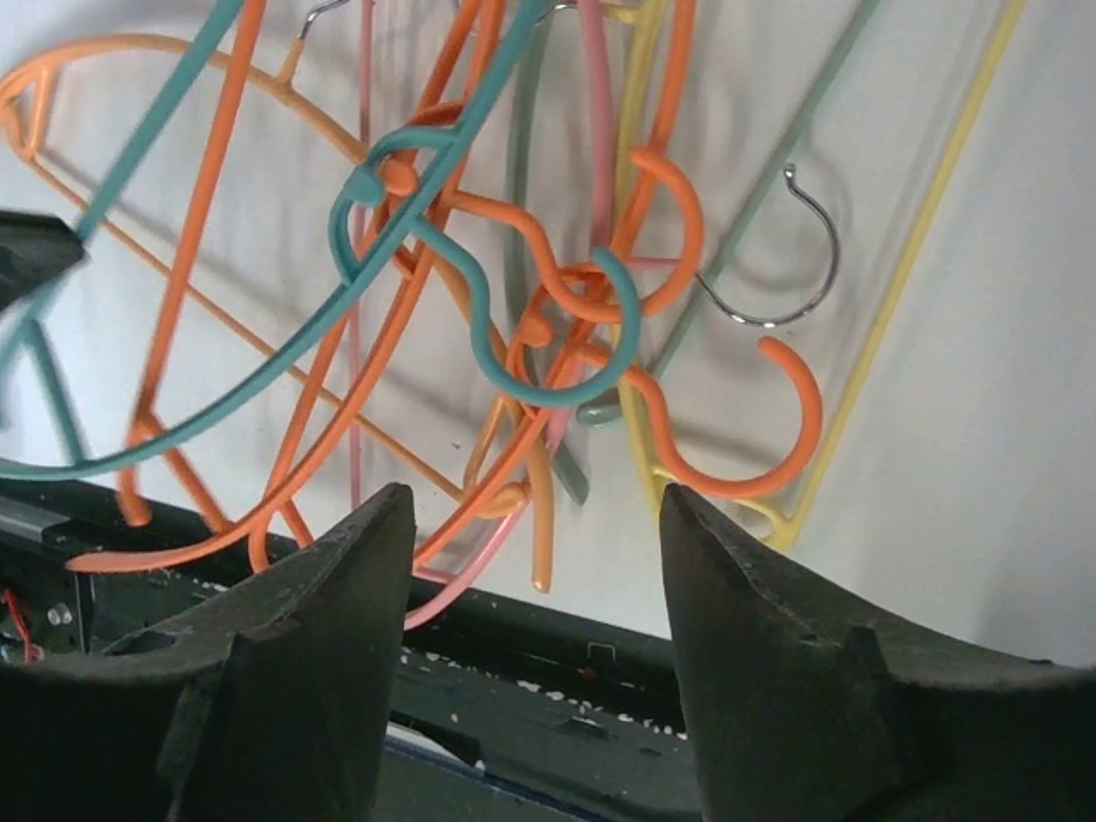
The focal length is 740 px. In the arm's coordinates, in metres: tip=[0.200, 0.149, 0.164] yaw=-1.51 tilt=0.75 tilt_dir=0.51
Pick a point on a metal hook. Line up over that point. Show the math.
Metal hook: pixel (744, 317)
Going straight down, the gripper lands at: (691, 367)
Offset right in the picture: about 0.020 m
Offset up in the picture: about 0.021 m
Picture right, in the arm's axes = (cos(yaw), sin(yaw)) = (cos(-1.51), sin(-1.51)) = (0.061, -0.998)
Picture up, in the arm's axes = (-sin(yaw), cos(yaw)) = (0.998, 0.061)
Move = offset right * picture right + offset up * picture up = 0.020 * (0.061, -0.998) + 0.021 * (0.998, 0.061) = (0.022, -0.019) m
Goal = tip + move = (0.200, 0.149) + (0.022, -0.019) = (0.222, 0.130) m
Length of the move = sqrt(0.022^2 + (-0.019)^2) = 0.029 m
Lined up already (within 0.02 m)? 0.029 >= 0.02, so no
